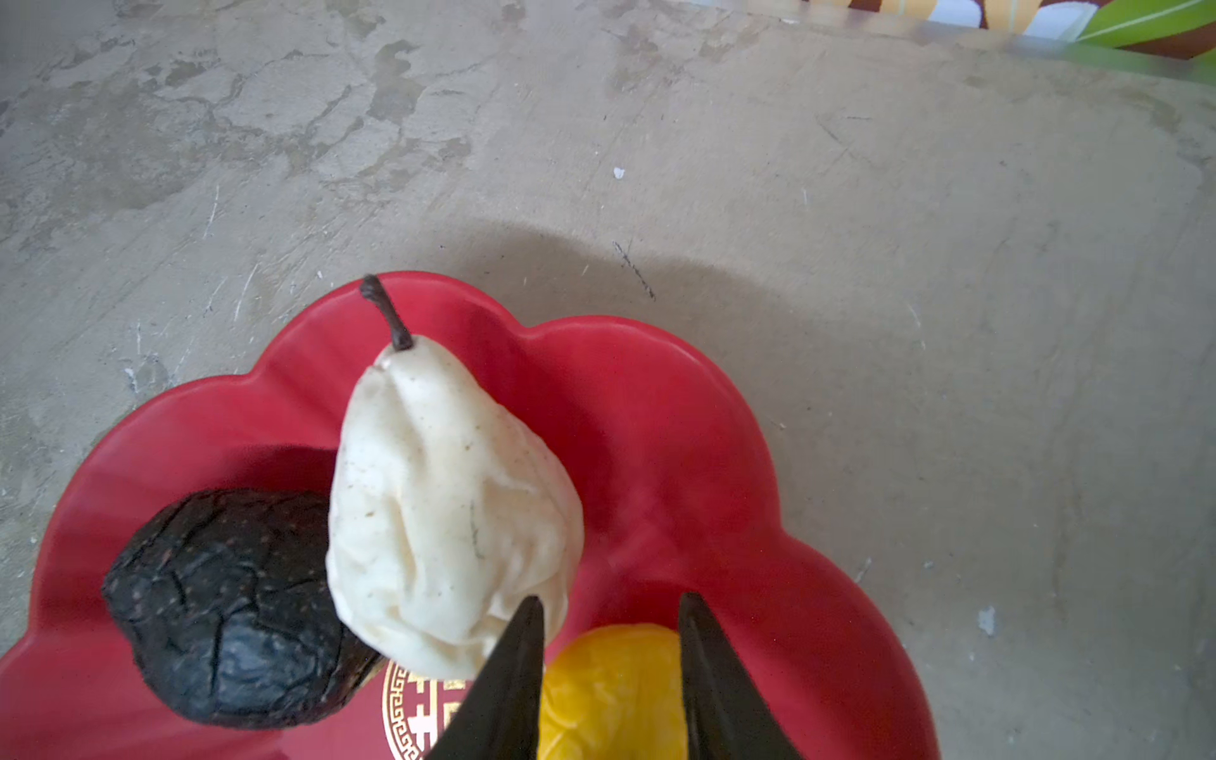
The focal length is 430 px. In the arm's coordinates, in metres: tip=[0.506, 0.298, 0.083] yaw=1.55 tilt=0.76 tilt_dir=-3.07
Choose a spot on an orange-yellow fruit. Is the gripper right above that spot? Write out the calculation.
Orange-yellow fruit: at (610, 698)
Going straight down, the gripper lands at: (618, 579)
Offset right in the picture ≈ -0.001 m
Offset up in the picture ≈ -0.021 m
Picture right, in the arm's axes = (cos(yaw), sin(yaw)) = (cos(1.55), sin(1.55)) = (0.021, 1.000)
Picture up, in the arm's axes = (-sin(yaw), cos(yaw)) = (-1.000, 0.021)
Move = offset right * picture right + offset up * picture up = -0.001 * (0.021, 1.000) + (-0.021) * (-1.000, 0.021) = (0.021, -0.001) m
Target = tip + move = (0.506, 0.298) + (0.021, -0.001) = (0.527, 0.297) m
Distance to move = sqrt(0.021^2 + (-0.001)^2) = 0.021 m
Lined up (within 0.02 m)? 0.021 >= 0.02, so no
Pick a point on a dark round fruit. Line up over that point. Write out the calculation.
Dark round fruit: at (251, 655)
Going straight down, the gripper lands at: (618, 579)
Offset right in the picture ≈ -0.093 m
Offset up in the picture ≈ -0.011 m
Picture right, in the arm's axes = (cos(yaw), sin(yaw)) = (cos(1.55), sin(1.55)) = (0.021, 1.000)
Picture up, in the arm's axes = (-sin(yaw), cos(yaw)) = (-1.000, 0.021)
Move = offset right * picture right + offset up * picture up = -0.093 * (0.021, 1.000) + (-0.011) * (-1.000, 0.021) = (0.009, -0.093) m
Target = tip + move = (0.506, 0.298) + (0.009, -0.093) = (0.515, 0.205) m
Distance to move = sqrt(0.009^2 + (-0.093)^2) = 0.093 m
Already lined up (within 0.02 m)? 0.093 >= 0.02, so no
